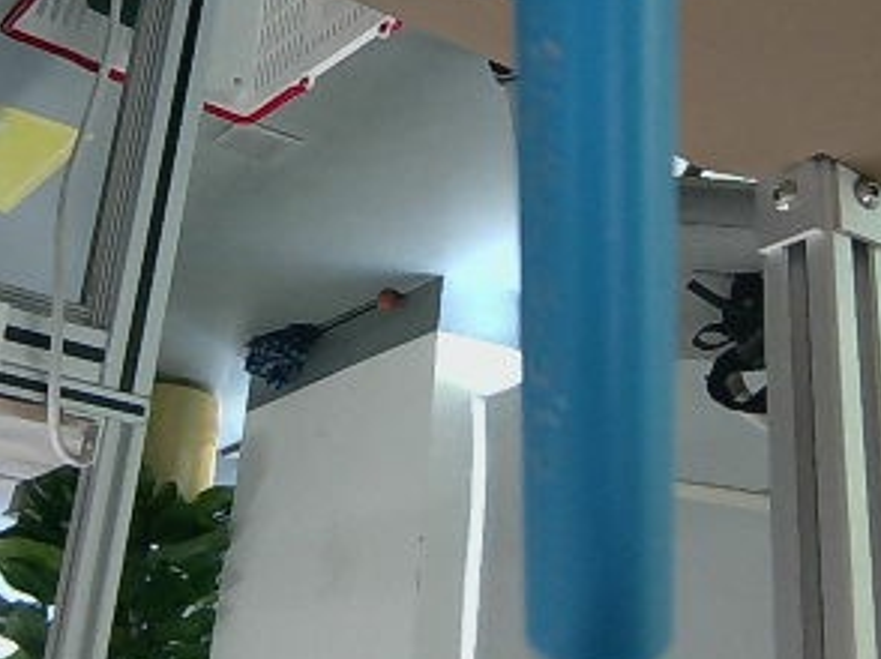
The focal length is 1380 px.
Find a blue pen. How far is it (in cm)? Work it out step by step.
Position in the image: (597, 184)
Endpoints: (519, 245), (675, 245)
Size in the image = 675 - 519 = 156 px
Actual size ≈ 1.2 cm
Distance = focal length · actual size / size in the image = 1380 · 1.2 / 156 = 10.6 cm
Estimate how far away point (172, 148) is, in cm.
104.0
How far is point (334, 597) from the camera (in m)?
2.989
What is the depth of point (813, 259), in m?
0.439
